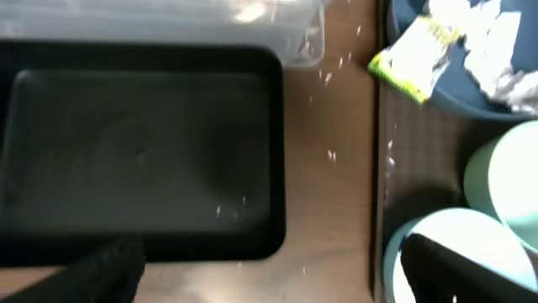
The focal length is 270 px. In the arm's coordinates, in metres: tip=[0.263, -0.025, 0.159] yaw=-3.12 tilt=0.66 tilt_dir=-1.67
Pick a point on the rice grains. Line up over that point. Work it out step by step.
Rice grains: pixel (329, 156)
Spot straight below the gripper: (253, 221)
Offset right in the picture ~ 0.076 m
Offset up in the picture ~ 0.064 m
Picture right, in the arm's axes = (cos(yaw), sin(yaw)) = (cos(-3.12), sin(-3.12)) = (-1.000, -0.022)
Picture up, in the arm's axes = (-sin(yaw), cos(yaw)) = (0.022, -1.000)
Move = offset right * picture right + offset up * picture up = 0.076 * (-1.000, -0.022) + 0.064 * (0.022, -1.000) = (-0.075, -0.066) m
Target = tip + move = (0.263, -0.025) + (-0.075, -0.066) = (0.188, -0.091) m
Length of the move = sqrt((-0.075)**2 + (-0.066)**2) = 0.100 m
Lined up already (within 0.02 m)? 0.100 >= 0.02, so no
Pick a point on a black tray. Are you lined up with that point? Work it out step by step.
Black tray: pixel (144, 151)
Spot straight below the gripper: (253, 221)
Offset right in the picture ~ -0.106 m
Offset up in the picture ~ 0.064 m
Picture right, in the arm's axes = (cos(yaw), sin(yaw)) = (cos(-3.12), sin(-3.12)) = (-1.000, -0.022)
Picture up, in the arm's axes = (-sin(yaw), cos(yaw)) = (0.022, -1.000)
Move = offset right * picture right + offset up * picture up = -0.106 * (-1.000, -0.022) + 0.064 * (0.022, -1.000) = (0.107, -0.062) m
Target = tip + move = (0.263, -0.025) + (0.107, -0.062) = (0.370, -0.087) m
Length of the move = sqrt(0.107**2 + (-0.062)**2) = 0.124 m
Lined up (within 0.02 m)? 0.124 >= 0.02, so no
